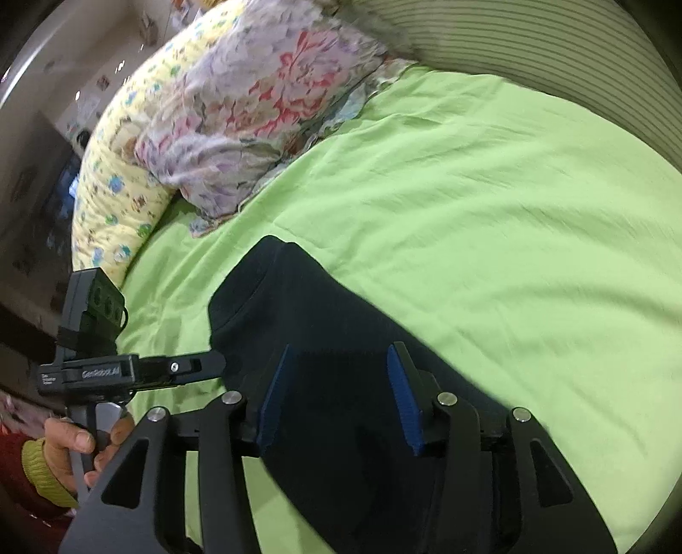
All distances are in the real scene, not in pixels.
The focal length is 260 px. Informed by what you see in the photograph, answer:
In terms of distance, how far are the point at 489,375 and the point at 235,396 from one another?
0.503 feet

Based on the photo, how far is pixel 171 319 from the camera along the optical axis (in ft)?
1.006

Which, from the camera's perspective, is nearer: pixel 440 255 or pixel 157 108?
pixel 440 255

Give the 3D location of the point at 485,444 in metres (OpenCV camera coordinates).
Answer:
(0.047, 0.052, 0.062)

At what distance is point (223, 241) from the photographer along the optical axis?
283 mm

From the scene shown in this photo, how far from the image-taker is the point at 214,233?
310 mm

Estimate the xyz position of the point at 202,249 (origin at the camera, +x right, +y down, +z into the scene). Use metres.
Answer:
(-0.180, -0.044, 0.315)

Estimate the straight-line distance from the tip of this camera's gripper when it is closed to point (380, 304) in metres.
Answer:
0.078

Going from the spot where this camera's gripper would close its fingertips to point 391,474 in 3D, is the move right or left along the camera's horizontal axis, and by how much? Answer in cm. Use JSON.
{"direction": "right", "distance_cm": 3.2}

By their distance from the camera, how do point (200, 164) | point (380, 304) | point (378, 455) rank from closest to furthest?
point (378, 455)
point (380, 304)
point (200, 164)

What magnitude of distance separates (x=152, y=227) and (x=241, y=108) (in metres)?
0.245

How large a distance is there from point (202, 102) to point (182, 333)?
0.988 ft

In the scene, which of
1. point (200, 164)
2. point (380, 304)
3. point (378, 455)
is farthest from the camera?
point (200, 164)

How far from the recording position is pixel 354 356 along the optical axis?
6.51 inches

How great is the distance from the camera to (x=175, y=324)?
302 millimetres

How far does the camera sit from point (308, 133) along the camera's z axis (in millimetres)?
298

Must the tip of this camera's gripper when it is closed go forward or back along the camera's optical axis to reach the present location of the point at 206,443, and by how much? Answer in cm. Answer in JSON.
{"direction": "back", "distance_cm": 7.4}

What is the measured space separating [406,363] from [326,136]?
0.299 metres

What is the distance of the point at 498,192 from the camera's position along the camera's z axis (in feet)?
0.538

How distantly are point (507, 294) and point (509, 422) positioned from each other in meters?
0.109

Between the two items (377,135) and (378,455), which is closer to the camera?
(378,455)

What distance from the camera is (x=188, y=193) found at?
299mm

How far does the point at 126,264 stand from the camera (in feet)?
1.059

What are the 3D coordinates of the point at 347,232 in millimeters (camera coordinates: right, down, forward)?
(8, -44, 229)

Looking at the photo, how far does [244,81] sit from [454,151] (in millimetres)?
255

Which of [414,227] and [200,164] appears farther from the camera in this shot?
[200,164]

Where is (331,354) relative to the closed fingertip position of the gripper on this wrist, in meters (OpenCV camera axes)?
(-0.005, 0.012, 0.043)
